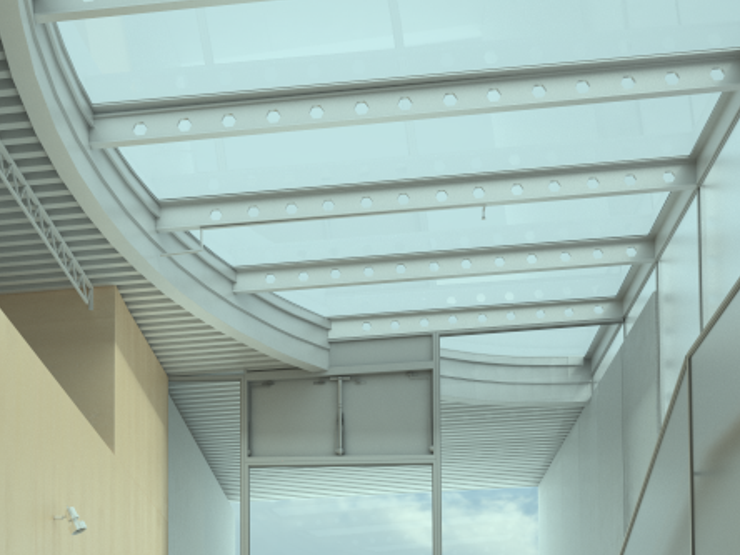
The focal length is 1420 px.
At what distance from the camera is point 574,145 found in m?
11.7

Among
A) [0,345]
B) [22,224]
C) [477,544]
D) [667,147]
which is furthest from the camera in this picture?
[477,544]

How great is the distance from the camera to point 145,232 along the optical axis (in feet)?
38.4

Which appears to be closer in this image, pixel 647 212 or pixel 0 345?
pixel 0 345

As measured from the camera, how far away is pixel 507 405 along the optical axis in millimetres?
14979

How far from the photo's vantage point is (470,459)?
14.8 m

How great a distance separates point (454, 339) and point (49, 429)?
6.49 meters

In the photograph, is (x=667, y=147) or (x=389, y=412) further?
(x=389, y=412)

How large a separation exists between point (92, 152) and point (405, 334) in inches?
217

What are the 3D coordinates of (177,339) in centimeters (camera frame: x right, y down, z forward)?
(-183, 57, 1388)

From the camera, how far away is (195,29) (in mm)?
9527

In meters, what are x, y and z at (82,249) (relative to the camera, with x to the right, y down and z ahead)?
(-2.21, -0.20, 11.44)

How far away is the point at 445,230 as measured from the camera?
13150 millimetres

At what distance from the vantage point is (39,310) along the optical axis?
1224 cm

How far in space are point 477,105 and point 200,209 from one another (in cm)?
270

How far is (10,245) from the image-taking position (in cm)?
1125

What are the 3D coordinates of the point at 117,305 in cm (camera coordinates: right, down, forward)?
(-212, 24, 1235)

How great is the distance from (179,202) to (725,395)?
329 inches

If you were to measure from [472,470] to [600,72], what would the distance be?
5.37 metres

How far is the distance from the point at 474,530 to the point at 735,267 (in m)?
4.87

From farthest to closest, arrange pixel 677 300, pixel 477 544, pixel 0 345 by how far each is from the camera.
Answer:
1. pixel 477 544
2. pixel 677 300
3. pixel 0 345

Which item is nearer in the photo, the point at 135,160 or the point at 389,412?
the point at 135,160

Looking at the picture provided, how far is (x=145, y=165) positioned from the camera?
37.2ft
